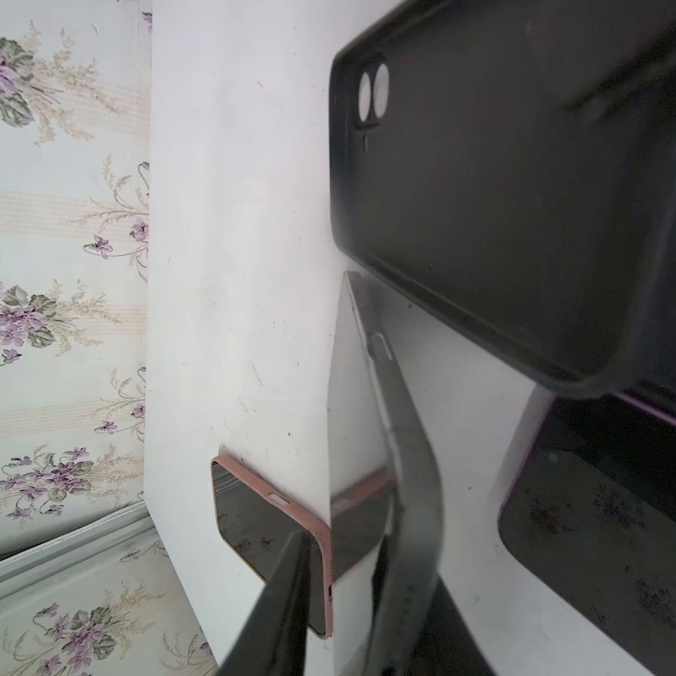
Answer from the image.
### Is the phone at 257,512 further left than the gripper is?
yes

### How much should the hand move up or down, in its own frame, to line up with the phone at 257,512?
down by 5.9 inches

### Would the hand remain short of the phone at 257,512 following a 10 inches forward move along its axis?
no

